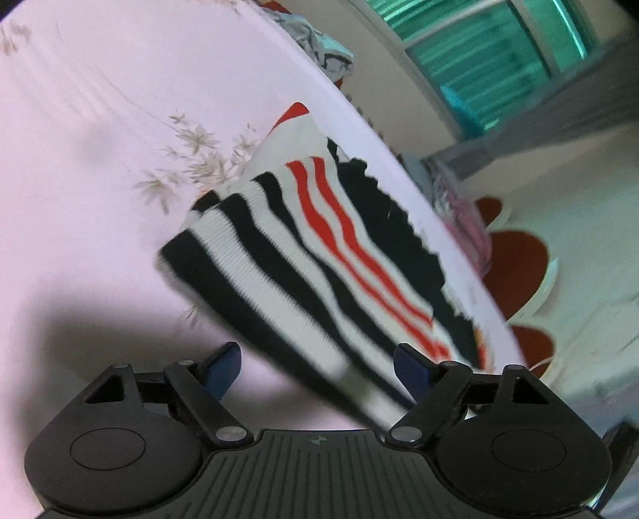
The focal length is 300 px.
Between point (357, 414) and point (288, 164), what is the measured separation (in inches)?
7.17

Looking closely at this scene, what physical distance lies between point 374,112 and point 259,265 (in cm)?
173.9

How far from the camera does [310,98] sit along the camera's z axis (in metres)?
0.32

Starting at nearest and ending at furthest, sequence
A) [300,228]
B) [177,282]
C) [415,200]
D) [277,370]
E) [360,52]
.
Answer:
[177,282] < [277,370] < [300,228] < [415,200] < [360,52]

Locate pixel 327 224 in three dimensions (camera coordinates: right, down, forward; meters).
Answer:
(0.005, -0.040, 0.222)

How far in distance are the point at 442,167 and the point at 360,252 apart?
126.0 centimetres

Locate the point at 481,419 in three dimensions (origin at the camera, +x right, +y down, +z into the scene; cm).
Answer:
(4.0, 3.6, 6.1)

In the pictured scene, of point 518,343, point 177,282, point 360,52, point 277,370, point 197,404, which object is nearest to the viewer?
point 197,404

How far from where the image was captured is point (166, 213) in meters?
0.13

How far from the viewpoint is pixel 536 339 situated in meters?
1.04

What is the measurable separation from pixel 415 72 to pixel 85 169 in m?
1.83

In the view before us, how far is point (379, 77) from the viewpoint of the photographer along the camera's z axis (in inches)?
55.35

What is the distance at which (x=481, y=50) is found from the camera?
123.3cm

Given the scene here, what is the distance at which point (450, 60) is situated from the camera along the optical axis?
1.34m

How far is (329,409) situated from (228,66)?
290 mm

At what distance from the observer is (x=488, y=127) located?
62.41 inches

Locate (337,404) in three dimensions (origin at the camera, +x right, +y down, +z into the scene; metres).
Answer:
(0.010, 0.078, 0.172)

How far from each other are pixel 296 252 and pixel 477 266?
46.09 inches

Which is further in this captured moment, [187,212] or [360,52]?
[360,52]

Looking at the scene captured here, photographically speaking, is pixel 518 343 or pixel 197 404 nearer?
pixel 197 404

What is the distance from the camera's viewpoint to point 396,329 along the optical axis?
240mm

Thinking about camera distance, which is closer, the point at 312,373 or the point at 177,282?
the point at 177,282

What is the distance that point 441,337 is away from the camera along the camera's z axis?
1.037 ft
